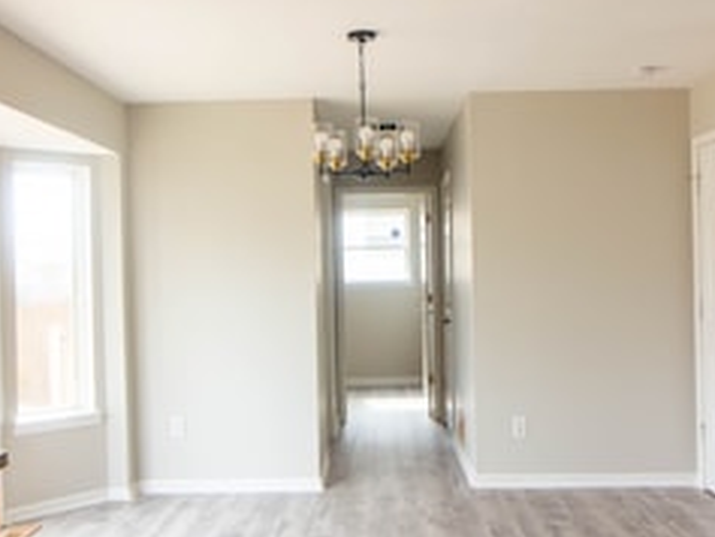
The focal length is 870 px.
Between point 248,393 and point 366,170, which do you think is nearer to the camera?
point 366,170

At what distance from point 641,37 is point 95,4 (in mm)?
2509

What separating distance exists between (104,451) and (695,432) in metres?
3.61

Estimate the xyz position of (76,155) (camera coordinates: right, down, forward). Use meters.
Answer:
(-1.69, -0.67, 5.22)

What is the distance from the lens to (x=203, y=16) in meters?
3.72

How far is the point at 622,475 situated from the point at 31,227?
12.6 ft

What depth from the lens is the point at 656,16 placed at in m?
3.91

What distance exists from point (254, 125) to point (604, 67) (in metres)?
2.07

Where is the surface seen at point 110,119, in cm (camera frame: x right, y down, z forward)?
(-146, -87, 514)

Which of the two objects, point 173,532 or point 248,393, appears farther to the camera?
point 248,393

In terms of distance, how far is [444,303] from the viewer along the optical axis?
751cm

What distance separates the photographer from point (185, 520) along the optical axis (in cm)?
474

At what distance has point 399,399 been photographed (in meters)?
9.52

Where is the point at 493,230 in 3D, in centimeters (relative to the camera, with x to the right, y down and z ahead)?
(83, -22, 540)

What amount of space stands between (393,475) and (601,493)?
1.38m

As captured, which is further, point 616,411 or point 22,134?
point 616,411

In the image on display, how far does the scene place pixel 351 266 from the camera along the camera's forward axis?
33.5 ft

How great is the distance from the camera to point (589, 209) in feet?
17.7

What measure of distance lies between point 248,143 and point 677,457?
3265mm

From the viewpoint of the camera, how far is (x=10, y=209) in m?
4.87

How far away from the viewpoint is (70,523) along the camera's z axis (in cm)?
469
